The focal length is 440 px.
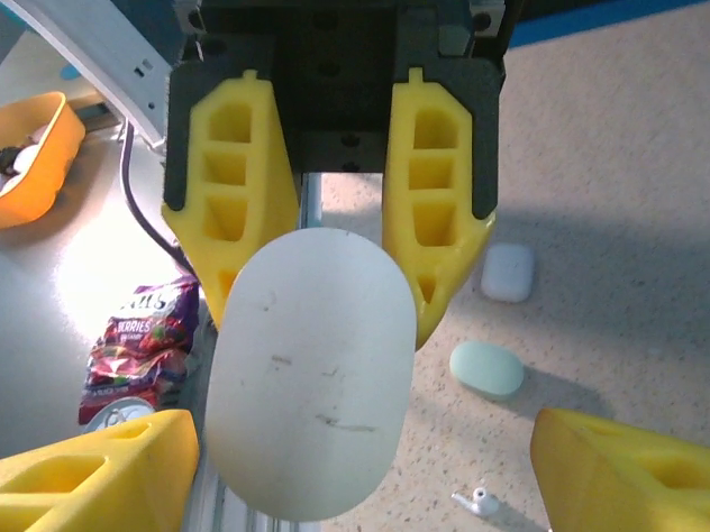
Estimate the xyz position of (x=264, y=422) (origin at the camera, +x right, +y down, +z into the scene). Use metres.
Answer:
(-0.017, 0.030, 0.084)

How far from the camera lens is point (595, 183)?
0.46 metres

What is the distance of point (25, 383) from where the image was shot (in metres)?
0.49

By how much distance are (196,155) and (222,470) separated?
2.78 inches

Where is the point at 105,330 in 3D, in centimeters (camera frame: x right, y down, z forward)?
(-26.4, 6.8, 46.2)

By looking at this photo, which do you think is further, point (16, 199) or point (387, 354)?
point (16, 199)

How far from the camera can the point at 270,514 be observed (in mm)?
85

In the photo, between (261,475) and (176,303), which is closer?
(261,475)

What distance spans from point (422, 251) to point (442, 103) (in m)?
0.04

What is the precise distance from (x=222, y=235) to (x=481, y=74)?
0.07 metres

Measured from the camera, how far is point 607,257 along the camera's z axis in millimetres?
408

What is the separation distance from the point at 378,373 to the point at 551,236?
400 mm

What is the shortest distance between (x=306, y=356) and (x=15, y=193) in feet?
2.37

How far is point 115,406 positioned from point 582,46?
68.8 centimetres

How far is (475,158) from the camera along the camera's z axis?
0.340ft

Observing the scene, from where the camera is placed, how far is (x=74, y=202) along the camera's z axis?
662 mm

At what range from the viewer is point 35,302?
0.56m

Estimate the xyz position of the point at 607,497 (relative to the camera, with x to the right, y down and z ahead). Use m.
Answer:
(0.039, 0.036, 0.066)

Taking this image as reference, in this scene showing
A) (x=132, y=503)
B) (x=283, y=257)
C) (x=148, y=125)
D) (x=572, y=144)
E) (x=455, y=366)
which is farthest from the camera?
(x=572, y=144)

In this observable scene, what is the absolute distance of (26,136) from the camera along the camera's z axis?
0.76 metres

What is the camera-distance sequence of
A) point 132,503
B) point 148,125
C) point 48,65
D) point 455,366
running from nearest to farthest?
point 132,503
point 455,366
point 148,125
point 48,65

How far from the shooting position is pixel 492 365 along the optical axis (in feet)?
1.16

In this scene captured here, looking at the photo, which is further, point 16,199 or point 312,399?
point 16,199
